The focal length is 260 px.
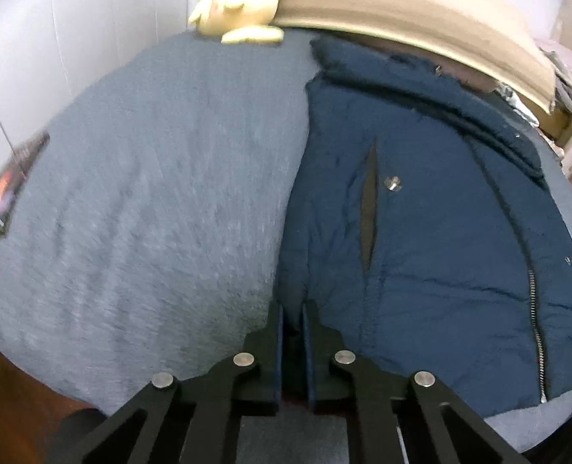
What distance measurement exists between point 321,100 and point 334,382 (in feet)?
0.910

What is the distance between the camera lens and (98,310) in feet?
0.357

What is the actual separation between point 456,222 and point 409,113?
186mm

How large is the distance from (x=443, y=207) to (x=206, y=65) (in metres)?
0.353

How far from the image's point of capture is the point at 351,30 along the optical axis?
0.516 meters

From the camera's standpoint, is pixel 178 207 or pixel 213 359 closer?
pixel 213 359

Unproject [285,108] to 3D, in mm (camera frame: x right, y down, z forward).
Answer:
(-1, -131, 251)

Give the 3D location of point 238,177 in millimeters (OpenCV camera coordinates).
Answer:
(-34, -40, 183)

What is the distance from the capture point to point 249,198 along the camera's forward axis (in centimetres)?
17.3

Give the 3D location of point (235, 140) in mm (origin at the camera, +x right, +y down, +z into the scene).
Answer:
(-43, -79, 209)

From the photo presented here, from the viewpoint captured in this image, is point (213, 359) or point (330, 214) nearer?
point (213, 359)

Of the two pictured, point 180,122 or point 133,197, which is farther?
point 180,122

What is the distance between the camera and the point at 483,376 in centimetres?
10.5

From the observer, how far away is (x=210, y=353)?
10.8cm

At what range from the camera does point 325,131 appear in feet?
0.716

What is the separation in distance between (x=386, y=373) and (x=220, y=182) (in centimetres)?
15.6

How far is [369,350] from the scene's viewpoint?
0.376 feet

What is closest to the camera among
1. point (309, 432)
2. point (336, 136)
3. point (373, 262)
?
point (309, 432)

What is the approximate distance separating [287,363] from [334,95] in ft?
0.927

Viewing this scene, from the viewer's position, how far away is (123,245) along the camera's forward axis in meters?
0.136

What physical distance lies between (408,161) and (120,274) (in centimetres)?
24.0

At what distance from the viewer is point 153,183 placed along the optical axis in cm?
17.0

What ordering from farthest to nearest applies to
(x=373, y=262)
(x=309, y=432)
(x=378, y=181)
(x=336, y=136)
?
1. (x=336, y=136)
2. (x=378, y=181)
3. (x=373, y=262)
4. (x=309, y=432)
